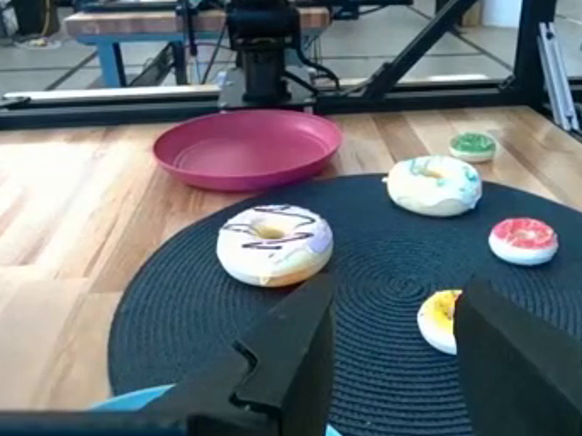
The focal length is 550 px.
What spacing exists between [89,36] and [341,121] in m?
1.263

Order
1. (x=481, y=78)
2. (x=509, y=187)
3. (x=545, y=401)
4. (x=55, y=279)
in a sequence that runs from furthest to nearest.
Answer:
(x=481, y=78), (x=509, y=187), (x=55, y=279), (x=545, y=401)

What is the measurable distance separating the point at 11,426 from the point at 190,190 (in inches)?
21.27

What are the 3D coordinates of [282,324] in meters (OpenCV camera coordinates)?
(-0.001, 0.016, 0.082)

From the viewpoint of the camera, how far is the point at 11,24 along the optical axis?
4.694 meters

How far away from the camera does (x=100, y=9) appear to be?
71.20 inches

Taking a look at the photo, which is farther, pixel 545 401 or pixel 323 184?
pixel 323 184

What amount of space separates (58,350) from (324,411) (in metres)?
0.318

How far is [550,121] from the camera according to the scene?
2.314 ft

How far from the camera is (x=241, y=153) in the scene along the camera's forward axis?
2.076 ft

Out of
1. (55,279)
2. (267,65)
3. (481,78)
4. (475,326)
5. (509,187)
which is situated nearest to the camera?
(475,326)

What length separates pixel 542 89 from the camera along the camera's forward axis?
74.2cm

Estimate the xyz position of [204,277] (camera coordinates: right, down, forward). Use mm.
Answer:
(-64, 45, 426)

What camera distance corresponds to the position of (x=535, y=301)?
36.9 centimetres

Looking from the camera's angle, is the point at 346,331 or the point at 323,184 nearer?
the point at 346,331

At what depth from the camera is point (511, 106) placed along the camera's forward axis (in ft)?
2.522

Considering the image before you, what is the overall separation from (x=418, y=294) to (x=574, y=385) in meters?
0.332

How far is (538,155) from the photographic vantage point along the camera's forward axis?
0.604m

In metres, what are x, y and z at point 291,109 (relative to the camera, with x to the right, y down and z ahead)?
(0.002, -0.145, 0.738)

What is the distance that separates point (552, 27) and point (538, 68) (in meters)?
0.057

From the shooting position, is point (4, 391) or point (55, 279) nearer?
point (4, 391)

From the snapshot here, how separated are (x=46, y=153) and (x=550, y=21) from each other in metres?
0.666

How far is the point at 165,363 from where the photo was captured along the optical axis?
1.134ft
